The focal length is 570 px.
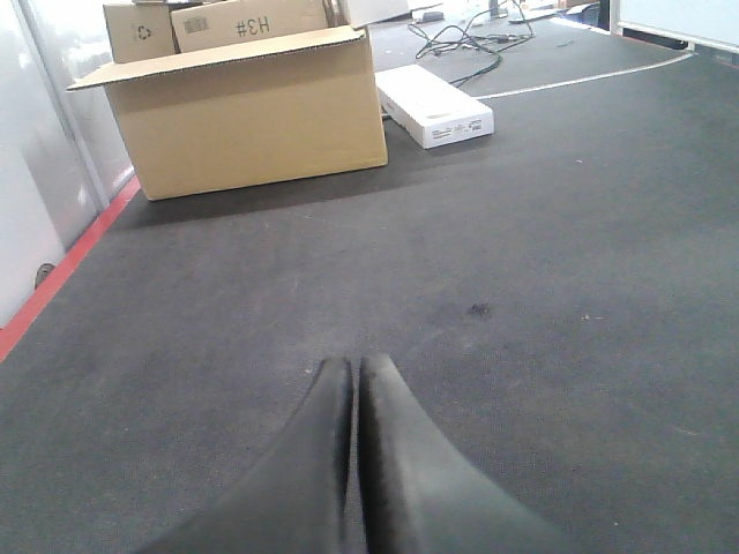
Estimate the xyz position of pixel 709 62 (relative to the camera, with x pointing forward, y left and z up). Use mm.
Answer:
(1232, -760, 406)

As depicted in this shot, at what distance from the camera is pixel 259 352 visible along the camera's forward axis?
59.1 centimetres

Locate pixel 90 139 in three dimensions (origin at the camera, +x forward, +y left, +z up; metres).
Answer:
(1.135, 0.520, 0.223)

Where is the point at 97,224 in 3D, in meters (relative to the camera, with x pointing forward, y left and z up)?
(1.026, 0.459, 0.049)

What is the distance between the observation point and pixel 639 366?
1.586ft

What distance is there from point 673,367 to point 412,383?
0.22m

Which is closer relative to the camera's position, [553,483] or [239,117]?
[553,483]

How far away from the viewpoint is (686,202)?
0.72 m

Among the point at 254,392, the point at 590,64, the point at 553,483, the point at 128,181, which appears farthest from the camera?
the point at 590,64

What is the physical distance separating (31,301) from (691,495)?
0.80 metres

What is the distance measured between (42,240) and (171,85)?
321 mm

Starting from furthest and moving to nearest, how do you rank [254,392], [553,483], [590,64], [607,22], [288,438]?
1. [607,22]
2. [590,64]
3. [254,392]
4. [553,483]
5. [288,438]

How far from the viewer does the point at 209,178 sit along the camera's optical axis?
1.03m

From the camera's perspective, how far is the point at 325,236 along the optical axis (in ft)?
2.67

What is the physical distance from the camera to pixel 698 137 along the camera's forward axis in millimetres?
894

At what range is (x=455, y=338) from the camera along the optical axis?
21.94 inches

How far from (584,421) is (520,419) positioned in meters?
0.05

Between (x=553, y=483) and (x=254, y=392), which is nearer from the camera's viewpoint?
(x=553, y=483)

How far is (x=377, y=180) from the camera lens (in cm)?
96.7

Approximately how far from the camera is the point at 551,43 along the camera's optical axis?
171.8 cm

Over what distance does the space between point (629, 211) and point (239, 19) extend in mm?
665

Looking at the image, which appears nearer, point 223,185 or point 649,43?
point 223,185

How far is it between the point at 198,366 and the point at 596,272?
1.415 feet
